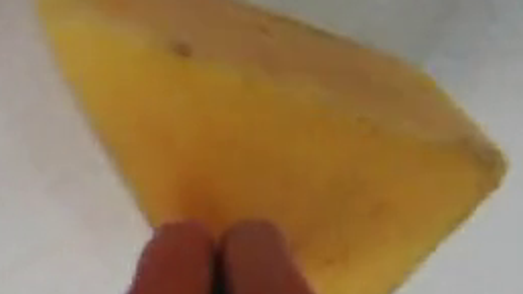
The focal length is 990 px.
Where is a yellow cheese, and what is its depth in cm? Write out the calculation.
Position in the image: (234, 112)
Edges: (39, 10), (445, 235)
Span in pixels = sqrt((445 - 39)^2 + (235 - 10)^2) = 464 px
Actual span: about 6.5 cm
Distance = focal length * actual span / span in pixels = 990 * 6.5 / 464 = 13.9 cm
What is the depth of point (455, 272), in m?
0.19
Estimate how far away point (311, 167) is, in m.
0.13
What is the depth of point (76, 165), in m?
0.16
